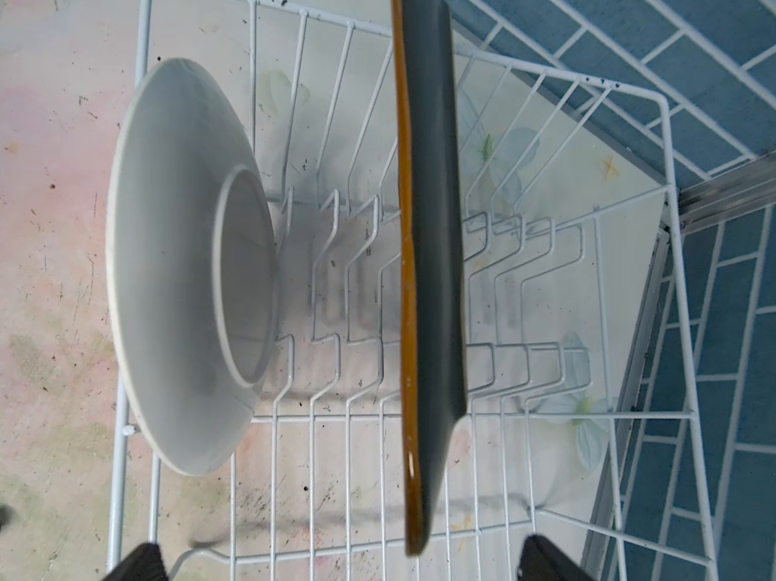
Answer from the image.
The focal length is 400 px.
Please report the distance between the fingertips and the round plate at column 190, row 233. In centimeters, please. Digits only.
11.4

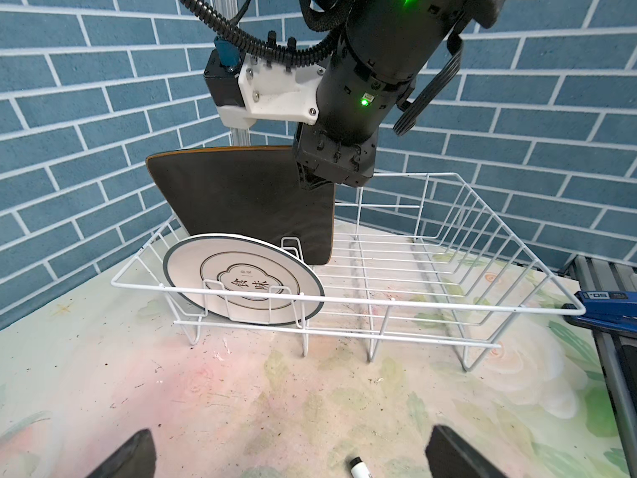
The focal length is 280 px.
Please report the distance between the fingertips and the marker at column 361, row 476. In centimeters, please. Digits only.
20.2

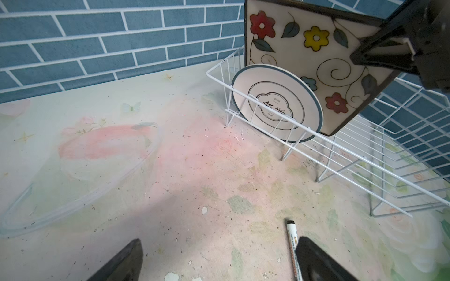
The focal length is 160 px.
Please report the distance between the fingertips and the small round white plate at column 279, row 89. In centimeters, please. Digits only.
24.8

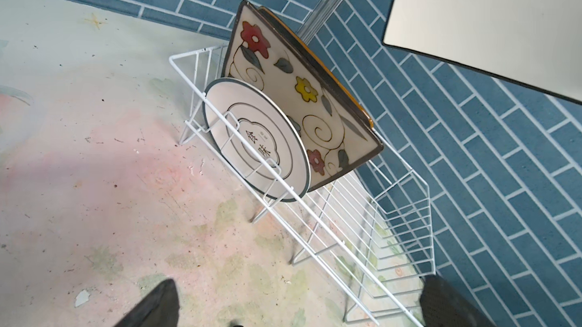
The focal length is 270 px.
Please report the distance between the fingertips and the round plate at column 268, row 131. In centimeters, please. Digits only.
25.7

